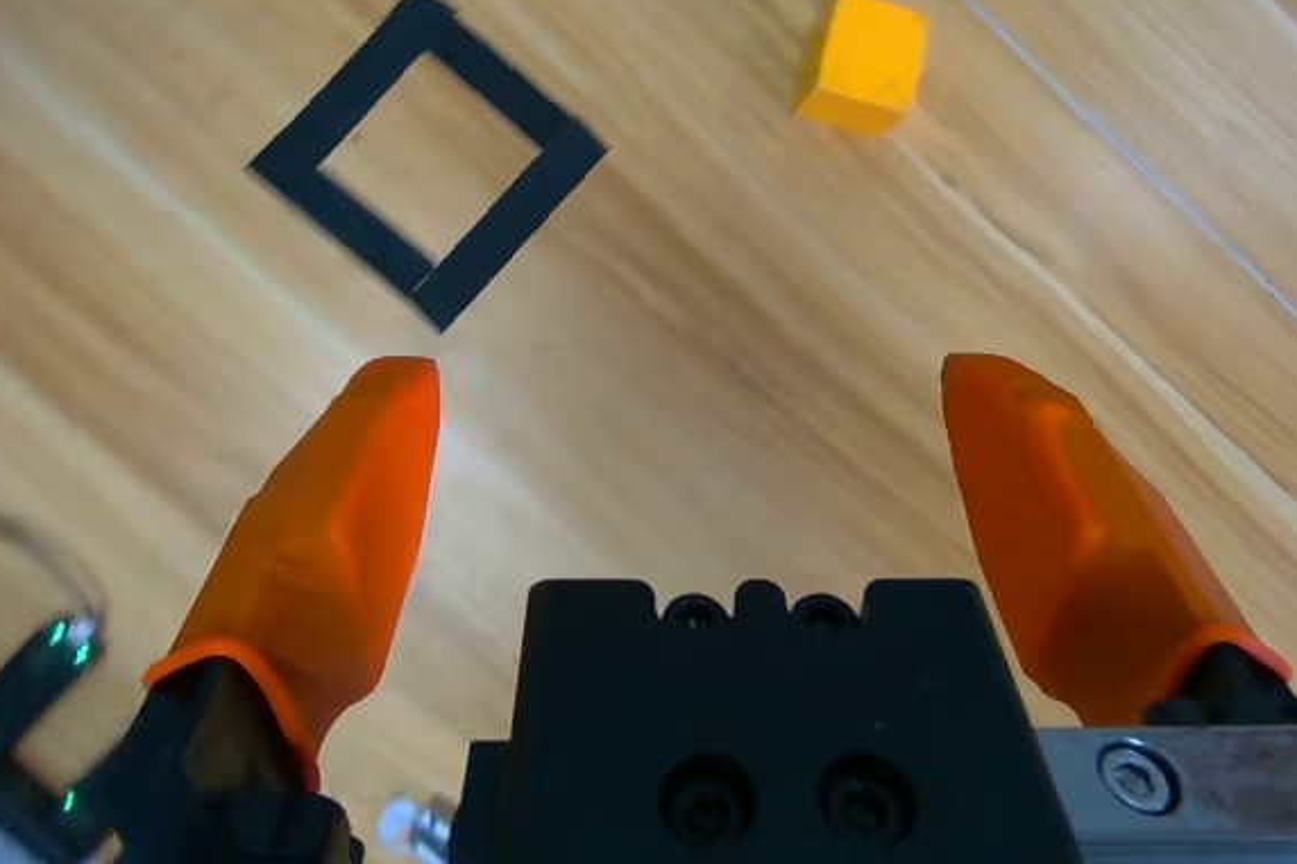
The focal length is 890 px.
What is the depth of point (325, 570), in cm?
10.0
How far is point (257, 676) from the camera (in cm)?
8.7
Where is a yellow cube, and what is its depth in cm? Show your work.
Location: (867, 60)
Endpoints: (844, 130), (887, 1)
Span in the image = sqrt((887 - 844)^2 + (130 - 1)^2) = 136 px
Physical span ≈ 5.3 cm
Distance = focal length * physical span / span in the image = 890 * 5.3 / 136 = 34.7 cm
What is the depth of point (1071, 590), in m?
0.11
